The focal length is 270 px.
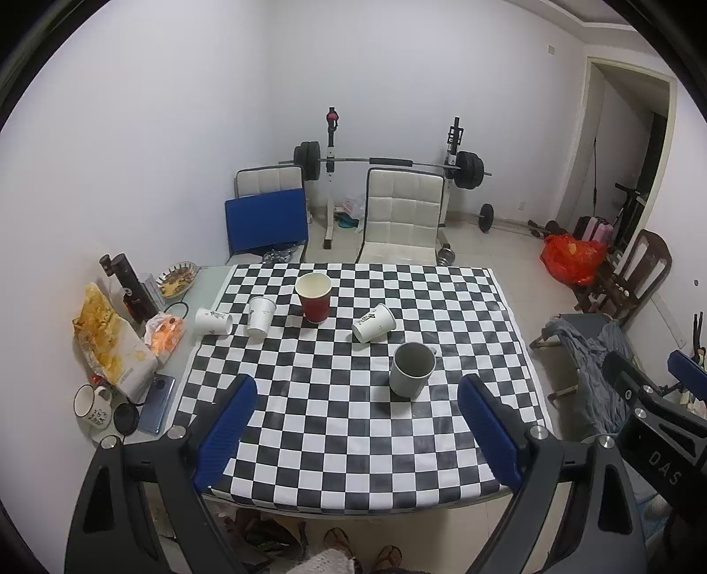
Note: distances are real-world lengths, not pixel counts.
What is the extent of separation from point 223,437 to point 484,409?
0.09m

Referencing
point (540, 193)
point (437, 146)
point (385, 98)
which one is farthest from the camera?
point (540, 193)

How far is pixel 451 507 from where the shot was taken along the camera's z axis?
0.41 meters

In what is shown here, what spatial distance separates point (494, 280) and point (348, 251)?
1.44 metres

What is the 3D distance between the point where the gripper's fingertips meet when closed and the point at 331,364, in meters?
0.48

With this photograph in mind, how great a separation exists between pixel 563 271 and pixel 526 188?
3.348ft

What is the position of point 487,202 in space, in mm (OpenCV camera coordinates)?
(1360, -1012, 2442)

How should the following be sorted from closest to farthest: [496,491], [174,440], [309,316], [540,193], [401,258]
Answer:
[174,440], [496,491], [309,316], [401,258], [540,193]

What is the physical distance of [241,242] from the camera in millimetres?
1365

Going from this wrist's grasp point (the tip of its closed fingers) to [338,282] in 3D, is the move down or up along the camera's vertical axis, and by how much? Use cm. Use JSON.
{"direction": "up", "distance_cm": 8.6}

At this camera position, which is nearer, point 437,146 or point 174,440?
point 174,440

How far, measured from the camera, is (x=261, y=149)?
1.67 m

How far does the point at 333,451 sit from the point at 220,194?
1.28 metres

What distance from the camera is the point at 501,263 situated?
2.10 m

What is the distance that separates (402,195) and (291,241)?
634 millimetres

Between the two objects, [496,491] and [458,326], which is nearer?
[496,491]

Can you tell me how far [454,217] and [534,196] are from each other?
3.283 ft

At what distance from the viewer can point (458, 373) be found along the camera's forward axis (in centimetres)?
58.2

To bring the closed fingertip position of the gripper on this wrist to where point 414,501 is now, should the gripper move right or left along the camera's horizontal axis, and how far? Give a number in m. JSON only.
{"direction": "right", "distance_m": 0.107}

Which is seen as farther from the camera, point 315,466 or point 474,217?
point 474,217

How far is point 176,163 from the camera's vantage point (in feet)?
2.52

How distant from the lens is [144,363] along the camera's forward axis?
0.49m

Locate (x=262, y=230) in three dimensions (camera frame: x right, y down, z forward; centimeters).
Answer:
(-49.4, -37.3, 136.3)

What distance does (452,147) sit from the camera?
71.12 inches

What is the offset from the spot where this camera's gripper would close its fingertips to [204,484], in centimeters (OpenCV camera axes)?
(-4.7, 2.3, -7.0)

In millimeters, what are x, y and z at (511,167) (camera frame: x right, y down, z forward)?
(1544, -1319, 2140)

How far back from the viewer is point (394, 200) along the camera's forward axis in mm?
1320
